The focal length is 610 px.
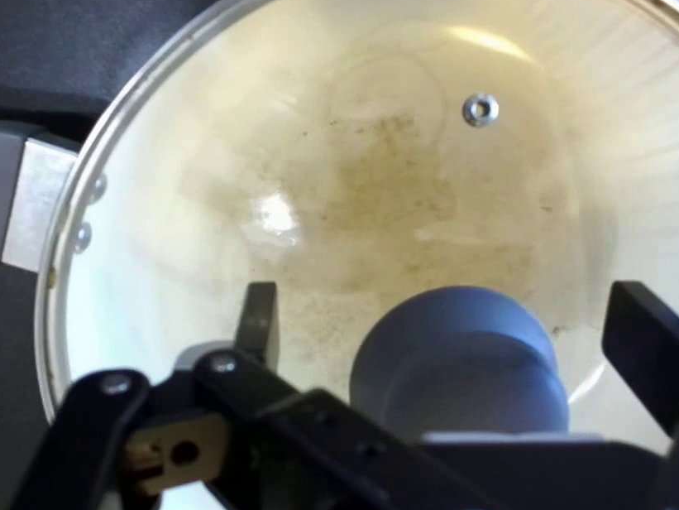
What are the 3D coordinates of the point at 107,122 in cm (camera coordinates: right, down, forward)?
(-7.1, -4.1, 18.4)

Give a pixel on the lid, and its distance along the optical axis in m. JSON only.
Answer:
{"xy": [394, 187], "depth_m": 0.274}

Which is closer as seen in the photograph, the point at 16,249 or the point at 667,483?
the point at 667,483

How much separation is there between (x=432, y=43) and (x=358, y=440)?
0.208 m

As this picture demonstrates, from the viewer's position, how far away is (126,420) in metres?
0.098

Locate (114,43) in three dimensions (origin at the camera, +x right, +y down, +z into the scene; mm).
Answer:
(-91, -86, 244)

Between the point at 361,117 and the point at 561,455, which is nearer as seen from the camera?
the point at 561,455

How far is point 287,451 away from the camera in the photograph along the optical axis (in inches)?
3.49

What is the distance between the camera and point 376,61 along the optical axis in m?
0.256

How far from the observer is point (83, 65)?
0.245 meters

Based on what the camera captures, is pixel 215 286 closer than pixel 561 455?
No

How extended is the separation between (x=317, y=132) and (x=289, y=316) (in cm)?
8.6

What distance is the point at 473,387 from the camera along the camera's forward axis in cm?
16.4

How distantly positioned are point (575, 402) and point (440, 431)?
0.180m

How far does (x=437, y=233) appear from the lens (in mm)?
282

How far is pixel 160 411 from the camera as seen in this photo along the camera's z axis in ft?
0.362

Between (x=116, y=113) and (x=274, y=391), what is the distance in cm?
11.8

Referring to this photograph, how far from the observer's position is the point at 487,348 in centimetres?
16.9
